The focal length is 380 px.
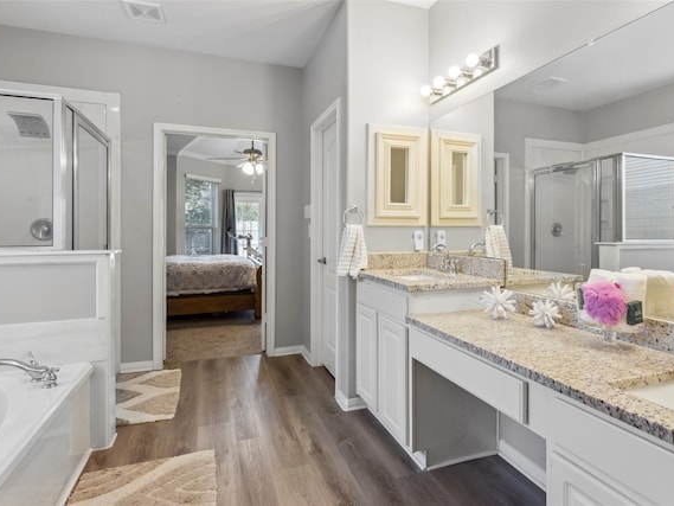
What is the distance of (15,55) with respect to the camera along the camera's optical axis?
3.06 m

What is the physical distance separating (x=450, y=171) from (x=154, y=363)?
2.88 meters

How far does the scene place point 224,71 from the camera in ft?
11.6

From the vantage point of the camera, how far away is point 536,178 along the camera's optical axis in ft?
5.97

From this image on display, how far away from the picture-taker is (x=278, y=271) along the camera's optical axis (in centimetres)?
367

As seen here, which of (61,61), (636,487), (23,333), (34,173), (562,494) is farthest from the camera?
(61,61)

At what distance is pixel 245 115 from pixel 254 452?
282 centimetres

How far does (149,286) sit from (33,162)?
1.25m

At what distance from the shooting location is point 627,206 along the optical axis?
4.52ft

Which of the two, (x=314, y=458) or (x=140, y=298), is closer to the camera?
(x=314, y=458)

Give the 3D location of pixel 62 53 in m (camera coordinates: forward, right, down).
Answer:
(3.15, -2.23, -1.62)

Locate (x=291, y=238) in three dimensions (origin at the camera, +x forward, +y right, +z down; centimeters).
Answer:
(371, -43, -14)

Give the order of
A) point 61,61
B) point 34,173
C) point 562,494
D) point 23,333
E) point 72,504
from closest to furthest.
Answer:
1. point 562,494
2. point 72,504
3. point 23,333
4. point 34,173
5. point 61,61

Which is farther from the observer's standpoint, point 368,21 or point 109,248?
point 109,248

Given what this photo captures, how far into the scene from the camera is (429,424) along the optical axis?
188 cm

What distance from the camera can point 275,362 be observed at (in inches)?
138

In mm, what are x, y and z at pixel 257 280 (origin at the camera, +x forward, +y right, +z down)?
(4889, -1008, 348)

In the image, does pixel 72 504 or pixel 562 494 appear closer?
pixel 562 494

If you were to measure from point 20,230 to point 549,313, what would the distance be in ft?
10.0

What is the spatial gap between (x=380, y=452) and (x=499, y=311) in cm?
99

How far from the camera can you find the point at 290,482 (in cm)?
181

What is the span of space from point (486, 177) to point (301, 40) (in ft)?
6.69

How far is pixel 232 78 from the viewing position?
11.6ft
